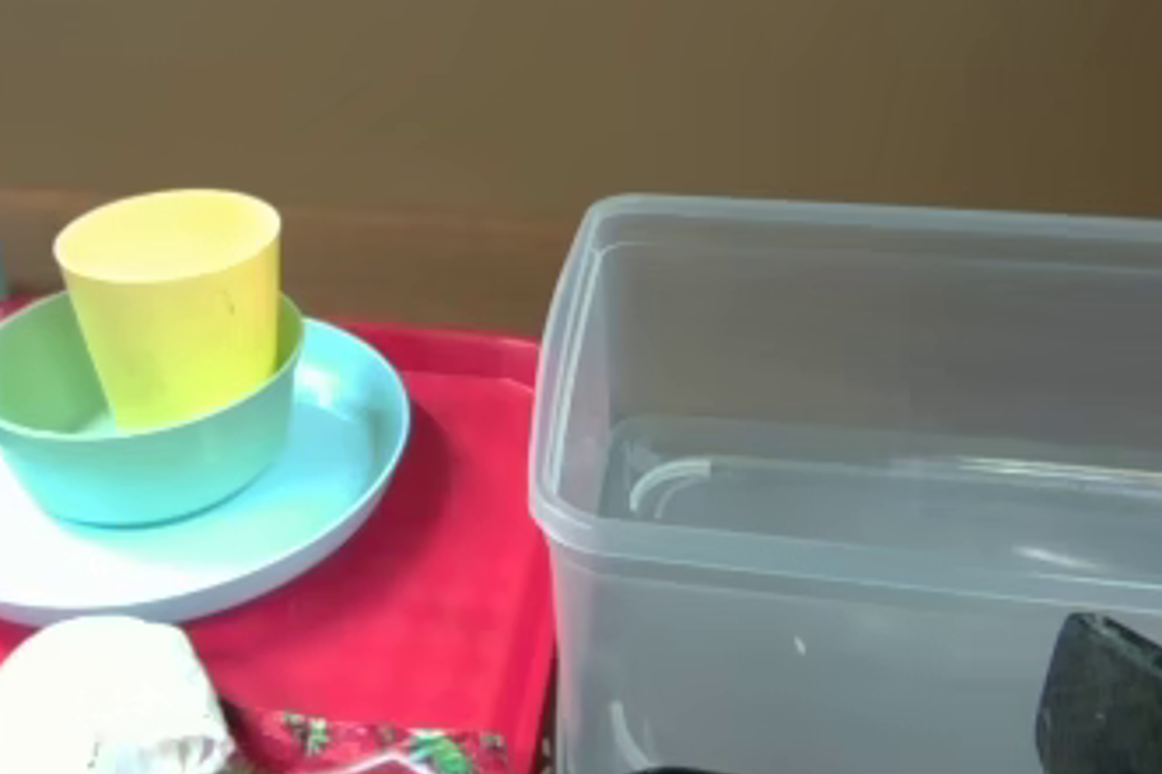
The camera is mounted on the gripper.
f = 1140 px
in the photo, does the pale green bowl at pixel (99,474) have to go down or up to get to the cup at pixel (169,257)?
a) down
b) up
b)

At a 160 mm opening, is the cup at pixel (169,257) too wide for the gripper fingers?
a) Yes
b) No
b)

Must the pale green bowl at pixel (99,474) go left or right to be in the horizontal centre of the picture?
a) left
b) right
b)

